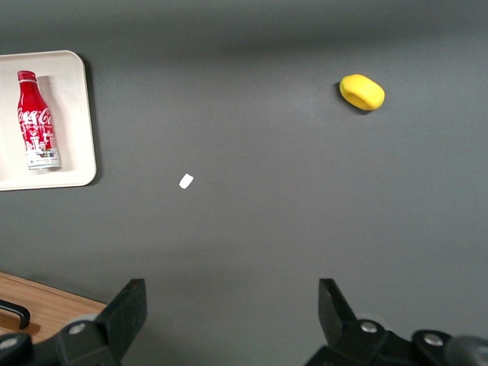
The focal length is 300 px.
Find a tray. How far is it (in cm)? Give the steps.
Pixel: (76, 130)
Edge pixels: (41, 52), (49, 188)
Size in the image = √((49 − 41)² + (188 − 52)²) = 136 px
Real size ≈ 27.3 cm
Depth = focal length × real size ÷ size in the image = 300 × 27.3 ÷ 136 = 60.2 cm
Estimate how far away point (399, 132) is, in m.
0.571
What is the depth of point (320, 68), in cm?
56.4
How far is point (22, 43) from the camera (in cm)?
58.3
